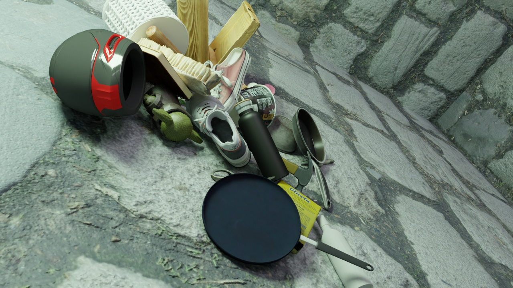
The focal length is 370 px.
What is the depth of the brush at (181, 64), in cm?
92.2
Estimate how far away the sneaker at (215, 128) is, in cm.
88.0
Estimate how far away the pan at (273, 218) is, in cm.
71.8
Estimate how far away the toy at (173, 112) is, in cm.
85.7
